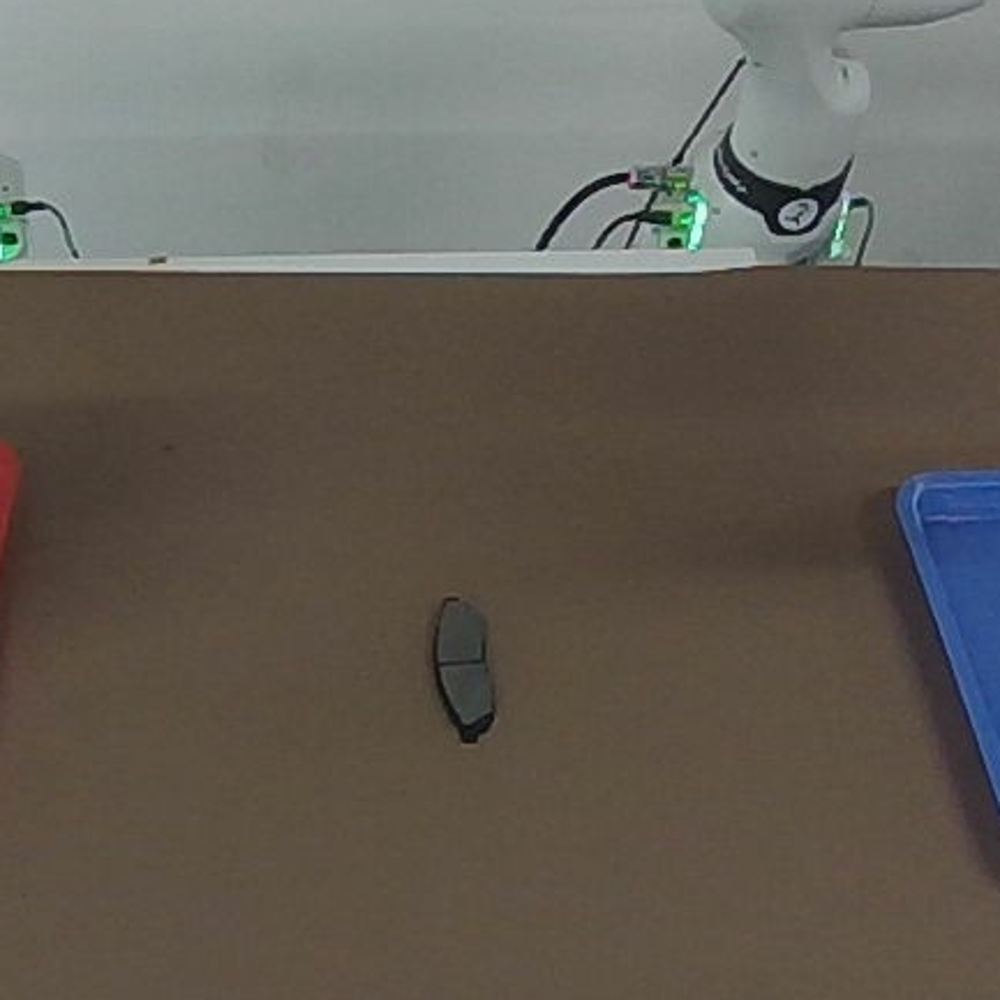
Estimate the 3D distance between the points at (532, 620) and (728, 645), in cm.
14.3
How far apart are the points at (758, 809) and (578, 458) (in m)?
0.318
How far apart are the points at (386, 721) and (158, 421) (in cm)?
32.7
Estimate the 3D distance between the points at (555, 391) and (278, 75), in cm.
84.2
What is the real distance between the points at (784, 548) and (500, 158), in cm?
102.1
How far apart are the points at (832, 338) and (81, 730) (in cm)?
70.5
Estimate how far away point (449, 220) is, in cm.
203.2
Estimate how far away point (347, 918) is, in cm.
90.3
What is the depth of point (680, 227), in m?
1.423
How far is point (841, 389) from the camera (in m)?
1.169
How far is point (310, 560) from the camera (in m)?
1.069
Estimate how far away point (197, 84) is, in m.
1.821
